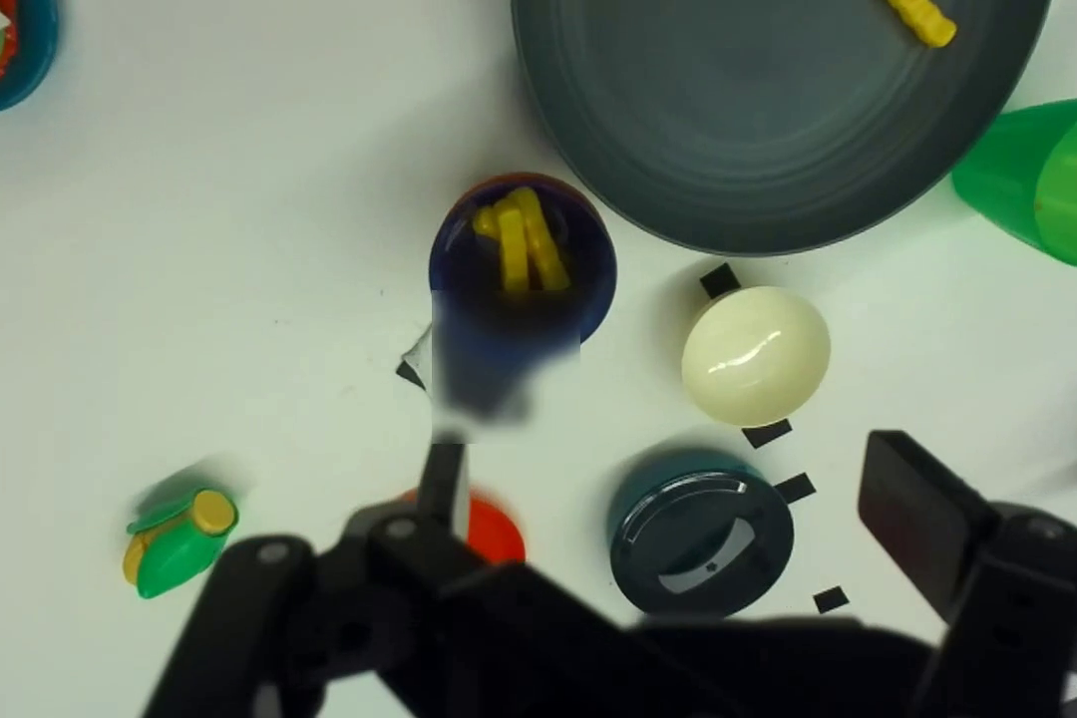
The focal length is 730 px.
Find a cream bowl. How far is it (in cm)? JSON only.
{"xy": [756, 358], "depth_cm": 41.4}
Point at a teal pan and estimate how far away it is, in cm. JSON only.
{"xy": [702, 542], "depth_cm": 44.5}
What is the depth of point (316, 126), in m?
0.37
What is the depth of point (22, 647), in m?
0.47
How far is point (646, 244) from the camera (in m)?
0.40
